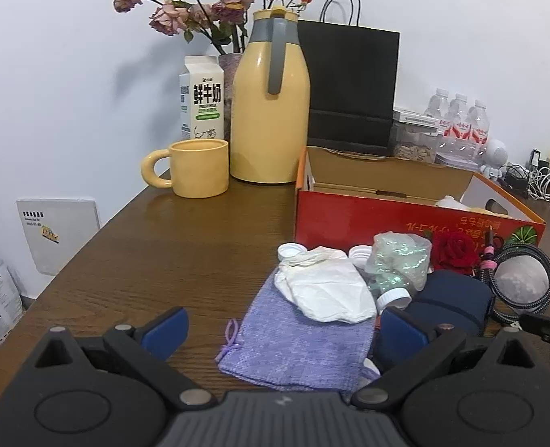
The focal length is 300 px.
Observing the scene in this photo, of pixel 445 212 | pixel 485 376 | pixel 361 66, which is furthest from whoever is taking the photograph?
pixel 361 66

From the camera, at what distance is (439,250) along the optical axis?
28.3 centimetres

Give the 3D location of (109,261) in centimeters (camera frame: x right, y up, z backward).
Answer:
(-18.0, -3.9, -29.0)

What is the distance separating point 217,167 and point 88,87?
59.6 cm

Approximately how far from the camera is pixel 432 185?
19.42 inches

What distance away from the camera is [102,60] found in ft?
2.147

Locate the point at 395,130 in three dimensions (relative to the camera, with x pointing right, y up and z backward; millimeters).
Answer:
(262, 206, -606)

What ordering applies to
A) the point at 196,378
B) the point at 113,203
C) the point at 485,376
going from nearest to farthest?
1. the point at 485,376
2. the point at 196,378
3. the point at 113,203

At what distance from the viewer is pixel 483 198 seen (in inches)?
16.87

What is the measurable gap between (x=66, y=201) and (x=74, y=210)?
0.043 m

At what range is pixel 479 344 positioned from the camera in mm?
76

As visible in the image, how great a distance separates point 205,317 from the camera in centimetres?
23.0

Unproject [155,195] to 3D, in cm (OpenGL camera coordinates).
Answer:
(-19.2, 4.6, -45.9)

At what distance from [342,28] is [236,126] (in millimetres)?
321

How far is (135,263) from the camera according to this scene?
0.953ft

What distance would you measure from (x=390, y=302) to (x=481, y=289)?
3.66 inches

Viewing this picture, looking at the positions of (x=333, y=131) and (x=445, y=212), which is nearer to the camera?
(x=445, y=212)

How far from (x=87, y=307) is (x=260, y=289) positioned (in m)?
0.158

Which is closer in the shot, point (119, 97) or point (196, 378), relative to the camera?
point (196, 378)

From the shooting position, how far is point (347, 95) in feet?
1.922

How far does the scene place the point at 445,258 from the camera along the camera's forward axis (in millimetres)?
272

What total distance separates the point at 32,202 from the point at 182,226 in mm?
905

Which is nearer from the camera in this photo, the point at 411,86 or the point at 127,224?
the point at 127,224
